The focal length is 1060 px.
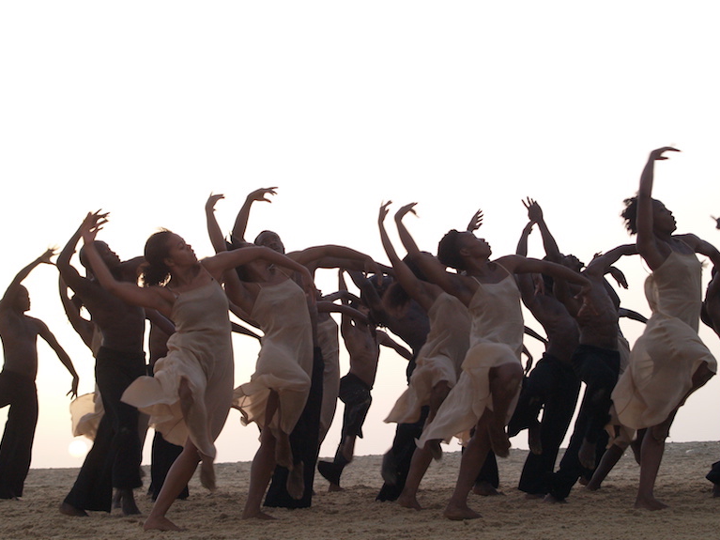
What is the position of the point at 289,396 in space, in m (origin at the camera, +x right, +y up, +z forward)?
(-0.53, -0.95, 7.91)

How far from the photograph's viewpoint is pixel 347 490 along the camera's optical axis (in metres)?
11.0

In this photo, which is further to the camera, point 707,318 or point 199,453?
point 707,318

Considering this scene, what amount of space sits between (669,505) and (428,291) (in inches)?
102

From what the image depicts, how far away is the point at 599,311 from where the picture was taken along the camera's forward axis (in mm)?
9098

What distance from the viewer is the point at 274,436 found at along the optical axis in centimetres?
795

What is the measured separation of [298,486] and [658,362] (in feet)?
9.55

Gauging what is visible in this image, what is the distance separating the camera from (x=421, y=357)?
8920mm

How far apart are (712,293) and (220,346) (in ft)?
16.0

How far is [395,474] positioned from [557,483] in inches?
54.3

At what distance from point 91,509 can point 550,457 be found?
406cm

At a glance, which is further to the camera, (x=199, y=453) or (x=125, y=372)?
(x=125, y=372)

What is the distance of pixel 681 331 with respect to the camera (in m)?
8.02

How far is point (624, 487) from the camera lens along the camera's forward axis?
33.7 feet

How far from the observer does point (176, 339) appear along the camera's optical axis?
7.19 meters

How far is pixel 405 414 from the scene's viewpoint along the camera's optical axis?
28.9 ft

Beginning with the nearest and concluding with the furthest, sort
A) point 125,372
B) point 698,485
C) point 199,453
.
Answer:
1. point 199,453
2. point 125,372
3. point 698,485

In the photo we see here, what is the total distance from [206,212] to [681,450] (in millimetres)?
10928

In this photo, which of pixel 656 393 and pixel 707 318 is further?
pixel 707 318

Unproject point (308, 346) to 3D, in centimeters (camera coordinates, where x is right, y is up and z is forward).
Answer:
(-40, -59, 822)

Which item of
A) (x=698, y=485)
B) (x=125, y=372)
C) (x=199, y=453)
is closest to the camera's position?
(x=199, y=453)

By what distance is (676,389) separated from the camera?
7918 millimetres

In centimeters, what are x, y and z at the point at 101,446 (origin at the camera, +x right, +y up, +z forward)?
(-209, -143, 853)
